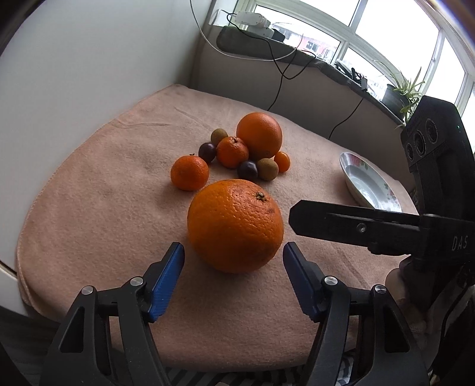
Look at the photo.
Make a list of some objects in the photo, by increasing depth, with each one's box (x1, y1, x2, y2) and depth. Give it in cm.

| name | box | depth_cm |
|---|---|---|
| large orange fruit | [187, 179, 284, 273] | 10.5 |
| large orange fruit | [170, 155, 209, 191] | 16.1 |
| dark purple grape | [237, 161, 258, 181] | 20.3 |
| large orange fruit | [216, 137, 249, 169] | 20.6 |
| dark purple grape | [198, 143, 216, 164] | 20.6 |
| large orange fruit | [236, 112, 282, 161] | 22.0 |
| white floral plate | [340, 152, 402, 212] | 30.8 |

